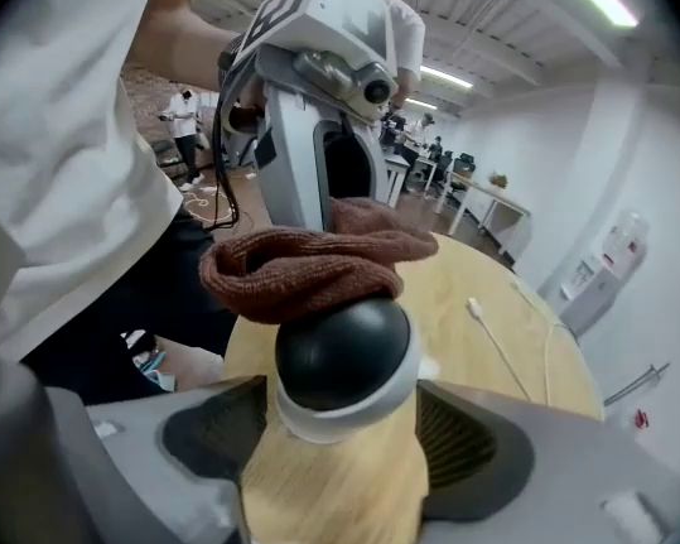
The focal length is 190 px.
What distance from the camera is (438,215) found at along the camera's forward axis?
110.42 inches

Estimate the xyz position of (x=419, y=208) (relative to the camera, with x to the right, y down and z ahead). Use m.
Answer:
(1.238, -1.000, 2.818)

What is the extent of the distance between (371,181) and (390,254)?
2.58 inches

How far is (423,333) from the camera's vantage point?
7.37 inches

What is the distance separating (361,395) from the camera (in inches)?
2.50

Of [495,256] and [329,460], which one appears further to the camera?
[495,256]

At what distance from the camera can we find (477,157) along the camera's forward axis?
276.1 centimetres

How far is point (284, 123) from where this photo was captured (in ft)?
0.289

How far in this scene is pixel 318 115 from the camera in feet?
0.342

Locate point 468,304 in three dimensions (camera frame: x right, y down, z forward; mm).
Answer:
(182, 44, 238)

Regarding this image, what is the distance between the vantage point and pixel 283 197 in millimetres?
99

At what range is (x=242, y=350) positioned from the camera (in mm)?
143

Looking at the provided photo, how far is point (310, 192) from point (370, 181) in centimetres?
5.5

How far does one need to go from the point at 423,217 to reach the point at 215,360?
2.776 metres

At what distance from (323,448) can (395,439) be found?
53mm

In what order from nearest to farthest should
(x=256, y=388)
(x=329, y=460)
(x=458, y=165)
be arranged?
(x=256, y=388) → (x=329, y=460) → (x=458, y=165)

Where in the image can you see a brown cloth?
[307,273]

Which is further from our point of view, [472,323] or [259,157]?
[472,323]
